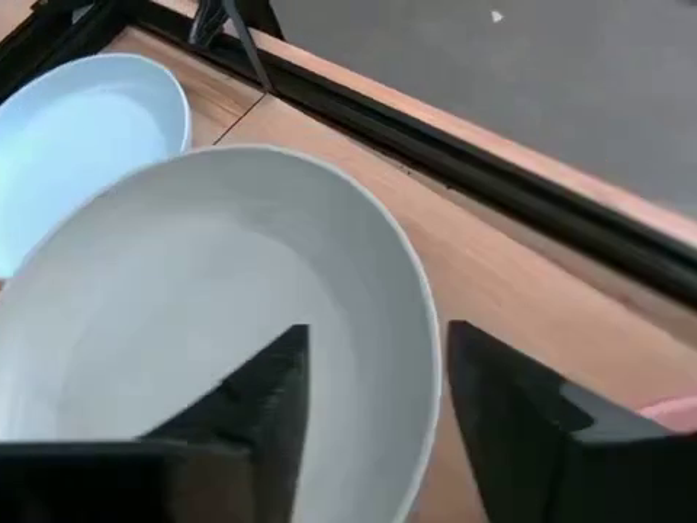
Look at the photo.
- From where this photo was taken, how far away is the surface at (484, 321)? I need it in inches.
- 9.0 inches
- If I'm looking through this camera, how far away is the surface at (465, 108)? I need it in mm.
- 1190 millimetres
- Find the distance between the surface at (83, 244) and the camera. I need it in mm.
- 214 millimetres
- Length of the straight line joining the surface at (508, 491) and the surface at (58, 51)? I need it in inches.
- 17.5 inches
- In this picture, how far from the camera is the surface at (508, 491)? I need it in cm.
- 7.6 centimetres
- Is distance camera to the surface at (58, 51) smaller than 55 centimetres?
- yes
